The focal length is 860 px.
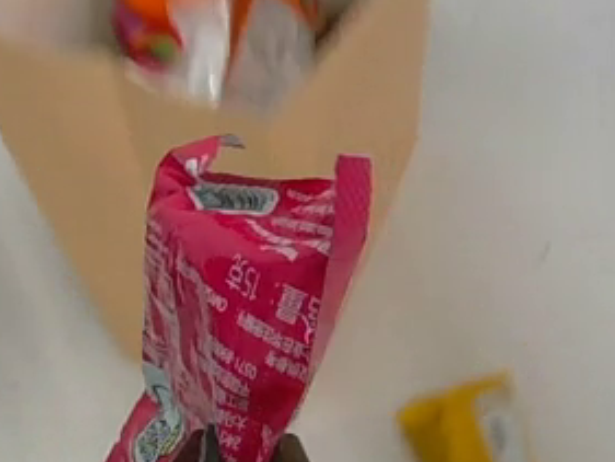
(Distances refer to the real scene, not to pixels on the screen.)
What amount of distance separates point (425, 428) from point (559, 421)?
0.080 metres

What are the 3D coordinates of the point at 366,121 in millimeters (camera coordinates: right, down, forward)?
(25, -46, 383)

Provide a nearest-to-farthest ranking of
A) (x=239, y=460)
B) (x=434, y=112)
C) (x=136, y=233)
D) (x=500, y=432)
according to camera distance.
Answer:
(x=239, y=460) → (x=136, y=233) → (x=500, y=432) → (x=434, y=112)

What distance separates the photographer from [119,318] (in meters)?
0.442

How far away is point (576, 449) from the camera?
468 millimetres

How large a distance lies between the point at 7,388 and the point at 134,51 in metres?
0.238

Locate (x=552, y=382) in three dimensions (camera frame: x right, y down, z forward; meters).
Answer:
(0.141, 0.087, 0.488)

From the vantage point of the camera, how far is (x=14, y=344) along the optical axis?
0.505m

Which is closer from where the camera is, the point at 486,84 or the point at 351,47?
the point at 351,47

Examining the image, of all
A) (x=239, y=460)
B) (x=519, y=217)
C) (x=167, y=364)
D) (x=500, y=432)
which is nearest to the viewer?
(x=239, y=460)

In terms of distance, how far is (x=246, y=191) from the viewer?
5.52 inches

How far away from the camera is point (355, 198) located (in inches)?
5.10

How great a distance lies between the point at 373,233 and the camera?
52.3 centimetres

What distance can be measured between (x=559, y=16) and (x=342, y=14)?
0.768 ft

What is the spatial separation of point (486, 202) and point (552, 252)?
5.2 centimetres

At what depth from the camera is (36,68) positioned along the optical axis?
28.2 centimetres

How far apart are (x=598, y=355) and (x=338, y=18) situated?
239mm

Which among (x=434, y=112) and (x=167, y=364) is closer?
(x=167, y=364)

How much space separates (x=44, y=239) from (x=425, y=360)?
0.818ft

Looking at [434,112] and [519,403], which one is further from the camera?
[434,112]

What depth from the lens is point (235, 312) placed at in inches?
4.90

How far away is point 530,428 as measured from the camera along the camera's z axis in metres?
0.475

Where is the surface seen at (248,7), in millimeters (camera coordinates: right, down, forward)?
(-24, -90, 365)
